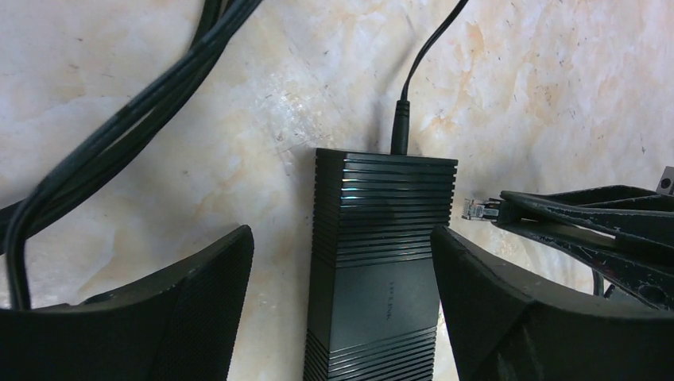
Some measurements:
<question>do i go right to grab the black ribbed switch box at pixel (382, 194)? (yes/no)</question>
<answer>yes</answer>
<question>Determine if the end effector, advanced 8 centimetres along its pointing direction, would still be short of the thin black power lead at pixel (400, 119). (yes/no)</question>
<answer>no</answer>
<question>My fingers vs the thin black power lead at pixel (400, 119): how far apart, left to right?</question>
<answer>2.8 centimetres to the right</answer>
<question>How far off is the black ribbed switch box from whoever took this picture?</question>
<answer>15.3 centimetres</answer>
